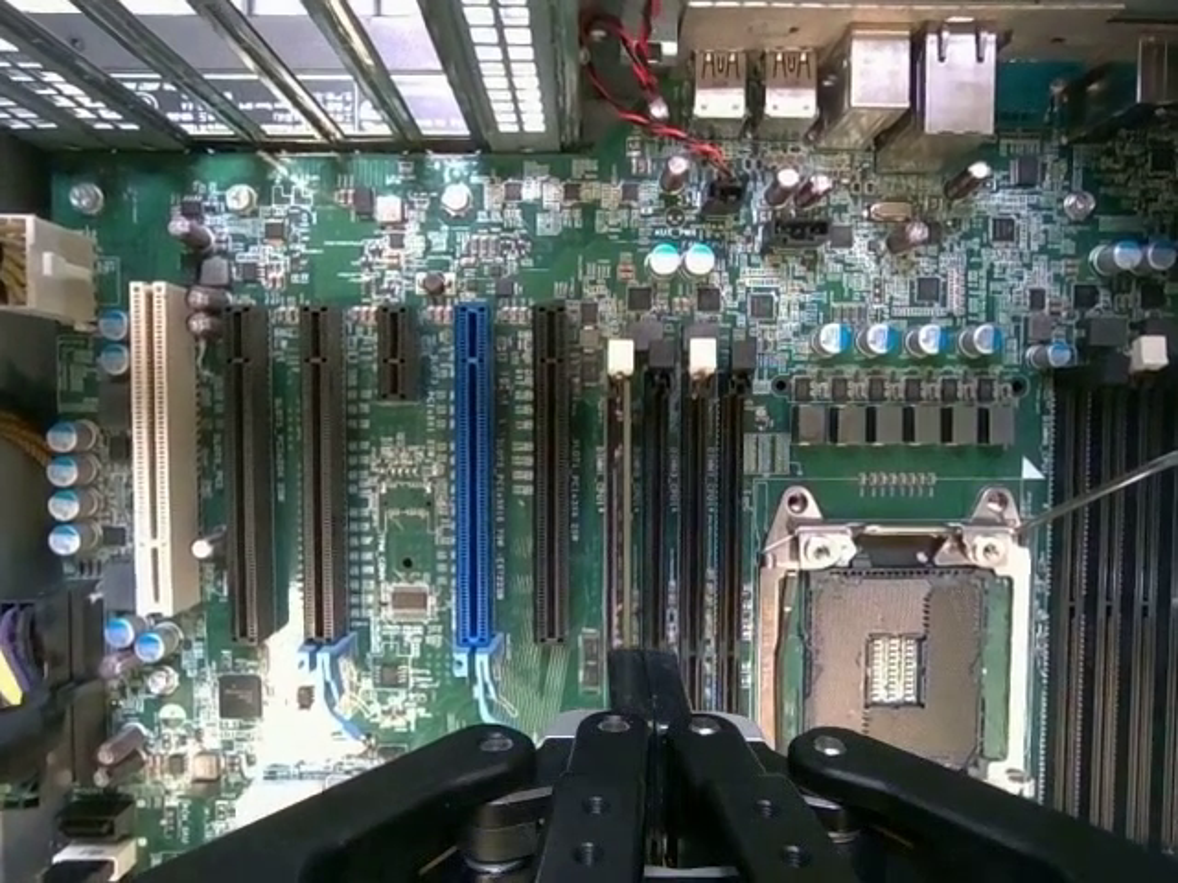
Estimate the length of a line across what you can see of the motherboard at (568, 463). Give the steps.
True size ≈ 26.8 cm
Opposite edges: (71, 500), (1053, 428)
Size in pixels = √((1053 − 71)² + (500 − 428)²) = 985 px
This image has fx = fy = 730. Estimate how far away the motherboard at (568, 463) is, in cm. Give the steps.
Distance from the camera = focal length × true size ÷ size in pixels = 730 × 26.8 ÷ 985 = 19.9 cm
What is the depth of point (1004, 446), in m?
0.200
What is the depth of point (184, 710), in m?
0.201
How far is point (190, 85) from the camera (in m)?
0.159
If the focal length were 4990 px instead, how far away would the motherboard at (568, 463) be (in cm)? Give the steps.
Distance from the camera = focal length × true size ÷ size in pixels = 4990 × 26.8 ÷ 985 = 135.8 cm
